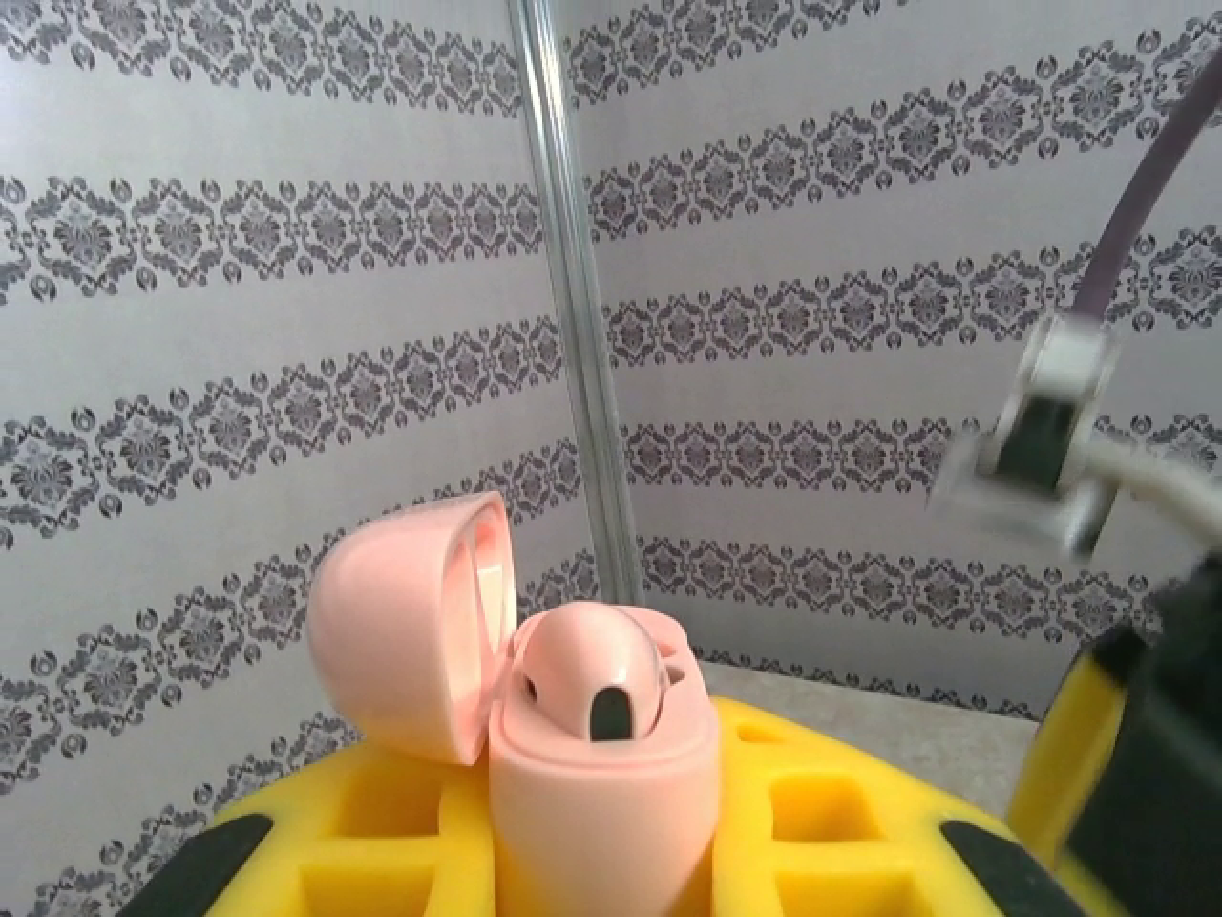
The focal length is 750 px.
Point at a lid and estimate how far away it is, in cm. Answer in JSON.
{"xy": [413, 602], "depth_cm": 6.2}
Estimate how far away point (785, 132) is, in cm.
65.7
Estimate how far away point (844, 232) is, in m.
0.65
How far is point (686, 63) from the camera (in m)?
0.69
